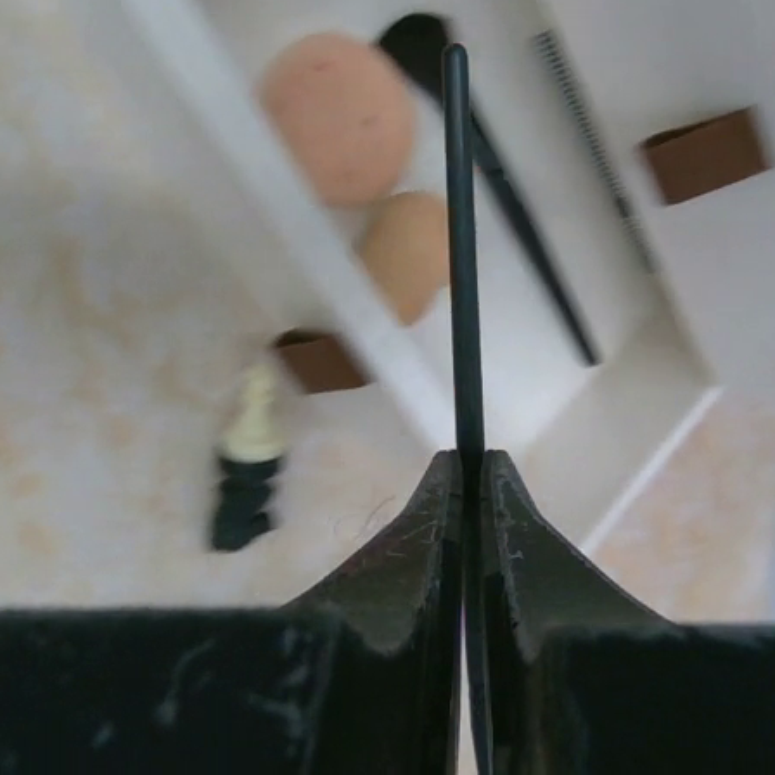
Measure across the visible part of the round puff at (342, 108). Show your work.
Real size: about 5.8 cm
Edge pixels: (297, 40), (393, 186)
Apparent size = sqrt((393 - 297)^2 + (186 - 40)^2) = 175 px
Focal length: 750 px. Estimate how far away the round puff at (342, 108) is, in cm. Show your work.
Depth = focal length * real size / apparent size = 750 * 5.8 / 175 = 24.9 cm
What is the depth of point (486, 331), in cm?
32.7
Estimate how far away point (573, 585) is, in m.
0.084
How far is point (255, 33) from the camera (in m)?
0.251
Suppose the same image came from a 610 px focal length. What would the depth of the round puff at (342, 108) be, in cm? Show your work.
Depth = focal length * real size / apparent size = 610 * 5.8 / 175 = 20.2 cm
